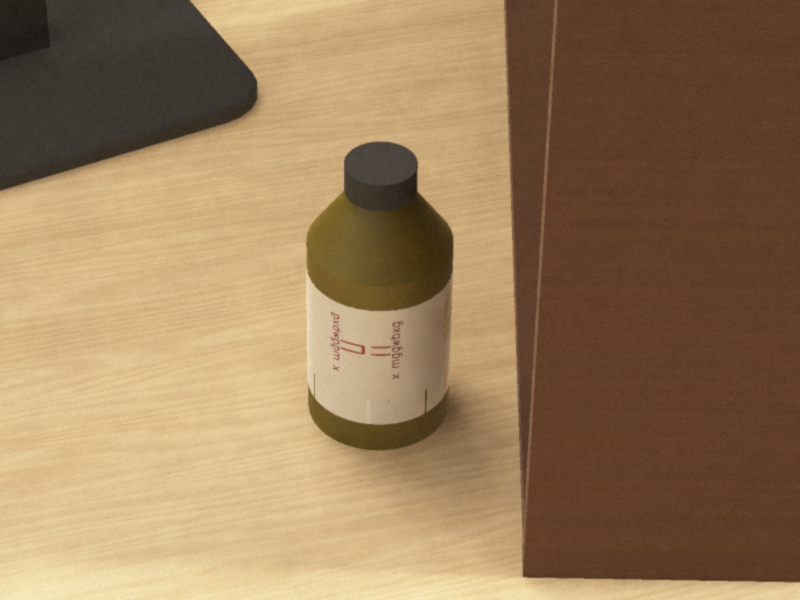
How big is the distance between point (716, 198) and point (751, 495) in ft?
0.49

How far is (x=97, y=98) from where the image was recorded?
130.6 centimetres

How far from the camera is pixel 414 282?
107.2 cm

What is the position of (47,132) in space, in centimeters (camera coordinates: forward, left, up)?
(128.4, 17.1, 8.1)

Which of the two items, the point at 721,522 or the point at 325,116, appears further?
the point at 325,116

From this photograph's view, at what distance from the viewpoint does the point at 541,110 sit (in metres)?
1.29

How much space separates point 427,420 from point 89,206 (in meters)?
0.23

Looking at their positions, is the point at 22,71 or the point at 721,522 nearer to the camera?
the point at 721,522

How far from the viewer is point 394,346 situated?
42.90 inches

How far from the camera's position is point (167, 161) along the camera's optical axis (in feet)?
4.21

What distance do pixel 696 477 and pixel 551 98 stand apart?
190mm

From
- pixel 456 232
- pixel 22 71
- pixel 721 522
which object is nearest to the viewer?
pixel 721 522

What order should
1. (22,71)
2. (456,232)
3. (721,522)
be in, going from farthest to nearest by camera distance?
(22,71), (456,232), (721,522)

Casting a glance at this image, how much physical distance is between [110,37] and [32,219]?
14.2 cm

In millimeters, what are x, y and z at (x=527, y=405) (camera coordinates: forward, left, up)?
(1126, -54, -45)

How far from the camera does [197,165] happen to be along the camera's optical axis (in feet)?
4.20

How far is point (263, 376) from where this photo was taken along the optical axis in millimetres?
1162

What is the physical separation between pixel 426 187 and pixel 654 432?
0.29 metres

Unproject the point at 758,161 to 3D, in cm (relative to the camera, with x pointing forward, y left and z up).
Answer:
(93.5, -12.7, 4.9)

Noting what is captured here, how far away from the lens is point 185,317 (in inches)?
46.95

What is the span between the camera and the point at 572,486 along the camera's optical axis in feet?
3.40

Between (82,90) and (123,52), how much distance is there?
38 millimetres
